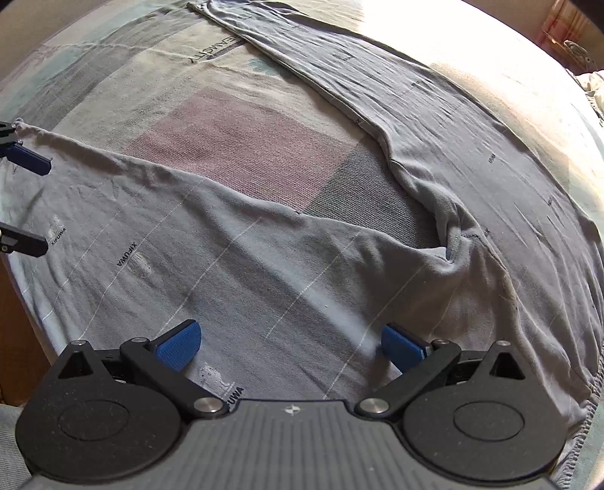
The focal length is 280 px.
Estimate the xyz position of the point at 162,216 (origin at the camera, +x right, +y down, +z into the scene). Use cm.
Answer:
(-9.0, -3.1, 17.7)

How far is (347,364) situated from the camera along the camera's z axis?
5.78 inches

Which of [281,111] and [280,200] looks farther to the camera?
[281,111]

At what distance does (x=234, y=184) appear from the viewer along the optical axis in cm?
19.2

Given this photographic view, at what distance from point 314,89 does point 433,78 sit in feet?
0.523

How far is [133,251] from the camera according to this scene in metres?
0.168

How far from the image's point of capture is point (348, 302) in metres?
0.158

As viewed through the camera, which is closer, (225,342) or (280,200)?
(225,342)

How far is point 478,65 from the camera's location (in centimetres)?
29.8

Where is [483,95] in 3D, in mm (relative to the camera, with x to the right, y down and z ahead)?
(248, -218, 258)

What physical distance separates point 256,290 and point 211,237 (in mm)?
45

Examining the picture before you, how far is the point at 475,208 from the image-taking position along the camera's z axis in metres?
0.188

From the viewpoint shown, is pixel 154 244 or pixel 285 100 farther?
pixel 285 100

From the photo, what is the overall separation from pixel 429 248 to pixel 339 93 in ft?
0.560

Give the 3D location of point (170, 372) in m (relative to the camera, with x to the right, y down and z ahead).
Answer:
(-0.035, 0.031, 0.069)

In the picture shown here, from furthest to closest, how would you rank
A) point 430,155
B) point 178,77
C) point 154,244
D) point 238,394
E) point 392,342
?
point 178,77
point 430,155
point 154,244
point 238,394
point 392,342

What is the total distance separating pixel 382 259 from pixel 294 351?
0.243 ft

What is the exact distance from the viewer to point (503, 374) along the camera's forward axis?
68mm

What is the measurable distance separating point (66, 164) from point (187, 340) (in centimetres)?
24.2

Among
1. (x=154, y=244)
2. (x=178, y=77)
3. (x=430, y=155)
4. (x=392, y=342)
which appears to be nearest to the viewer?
(x=392, y=342)

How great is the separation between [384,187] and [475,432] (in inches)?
7.00

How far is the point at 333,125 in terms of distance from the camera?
219 mm

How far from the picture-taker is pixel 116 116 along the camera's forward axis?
0.739ft
